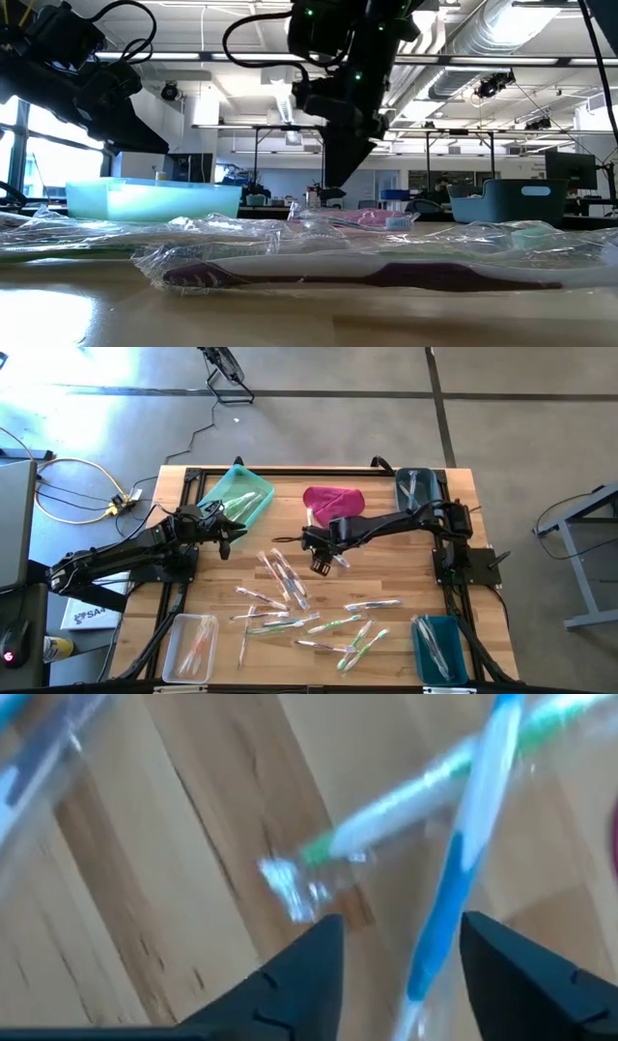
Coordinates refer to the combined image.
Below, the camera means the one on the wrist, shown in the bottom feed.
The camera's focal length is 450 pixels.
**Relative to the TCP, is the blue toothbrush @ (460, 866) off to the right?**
yes

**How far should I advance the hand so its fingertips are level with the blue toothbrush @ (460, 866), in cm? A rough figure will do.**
The blue toothbrush @ (460, 866) is 4 cm ahead.

